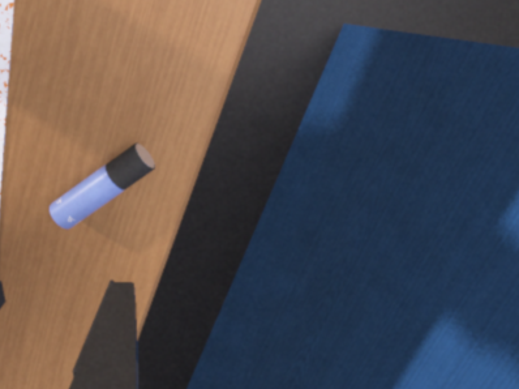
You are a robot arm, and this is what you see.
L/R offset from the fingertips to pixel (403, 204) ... right 22.7 centimetres
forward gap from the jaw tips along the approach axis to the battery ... 7.2 centimetres
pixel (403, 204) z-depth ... 43.6 centimetres
